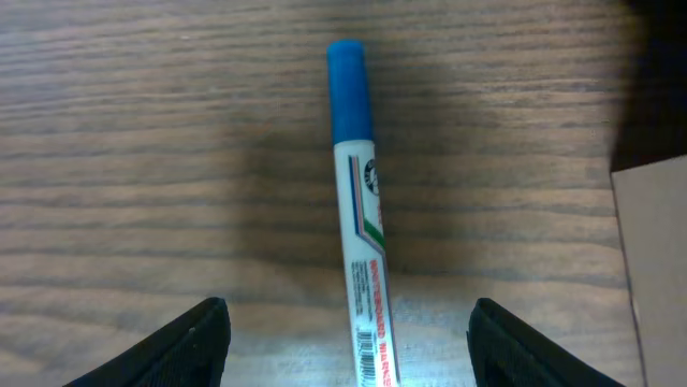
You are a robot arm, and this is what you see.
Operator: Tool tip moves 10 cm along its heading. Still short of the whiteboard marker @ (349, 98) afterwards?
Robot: No.
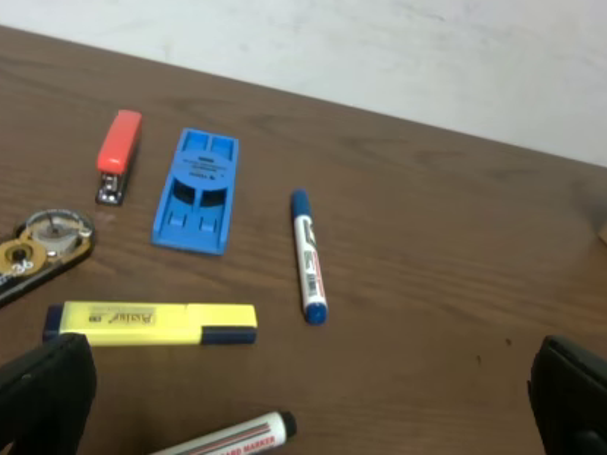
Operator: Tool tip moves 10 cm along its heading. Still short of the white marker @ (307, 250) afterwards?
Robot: Yes.
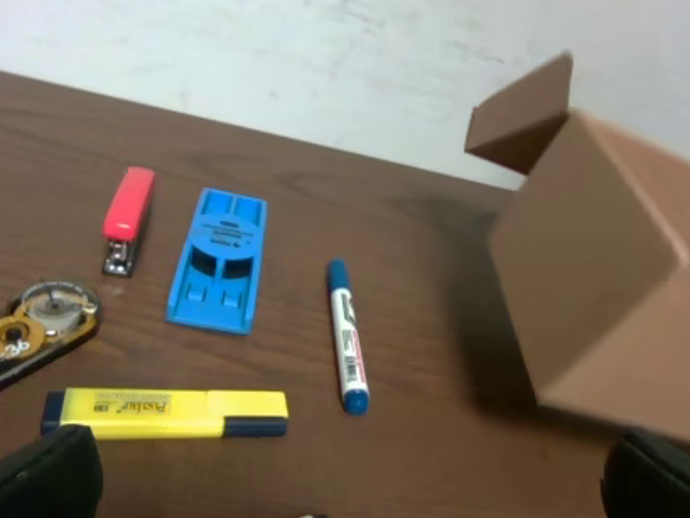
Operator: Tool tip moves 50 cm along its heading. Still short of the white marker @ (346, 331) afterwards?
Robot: No.
